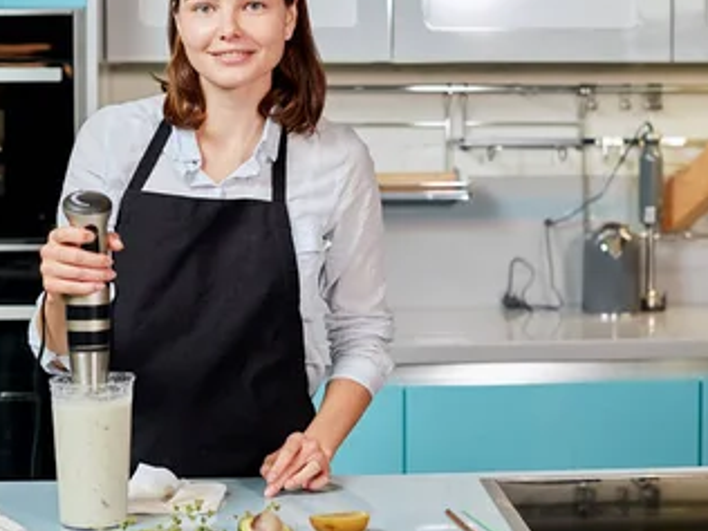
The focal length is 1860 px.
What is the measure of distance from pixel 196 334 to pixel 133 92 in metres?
1.94

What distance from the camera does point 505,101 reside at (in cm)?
453

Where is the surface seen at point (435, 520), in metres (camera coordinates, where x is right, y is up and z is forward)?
(0.10, -0.30, 2.22)

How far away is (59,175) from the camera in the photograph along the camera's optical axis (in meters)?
3.92

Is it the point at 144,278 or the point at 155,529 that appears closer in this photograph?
the point at 155,529

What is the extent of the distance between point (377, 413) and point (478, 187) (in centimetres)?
84

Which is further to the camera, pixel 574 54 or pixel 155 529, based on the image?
pixel 574 54

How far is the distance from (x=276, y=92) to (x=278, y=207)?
0.55 feet

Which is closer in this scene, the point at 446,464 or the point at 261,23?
the point at 261,23

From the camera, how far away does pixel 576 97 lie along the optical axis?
454 cm

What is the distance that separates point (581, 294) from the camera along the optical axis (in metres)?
4.54

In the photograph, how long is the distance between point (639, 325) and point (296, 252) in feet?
5.66

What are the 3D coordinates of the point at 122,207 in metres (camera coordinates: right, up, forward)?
(-0.33, 0.08, 2.67)

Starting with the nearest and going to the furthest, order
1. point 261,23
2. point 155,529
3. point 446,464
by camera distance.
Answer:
point 155,529 < point 261,23 < point 446,464

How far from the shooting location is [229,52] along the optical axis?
8.10ft

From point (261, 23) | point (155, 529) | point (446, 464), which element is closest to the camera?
point (155, 529)

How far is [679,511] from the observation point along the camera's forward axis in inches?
92.5

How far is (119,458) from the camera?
7.03 ft

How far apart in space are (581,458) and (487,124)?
37.6 inches

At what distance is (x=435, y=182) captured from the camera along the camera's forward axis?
4.31m

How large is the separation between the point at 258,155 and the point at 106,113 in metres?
0.23

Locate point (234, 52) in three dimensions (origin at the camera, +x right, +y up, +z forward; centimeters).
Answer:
(-16, 28, 247)

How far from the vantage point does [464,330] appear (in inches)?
165
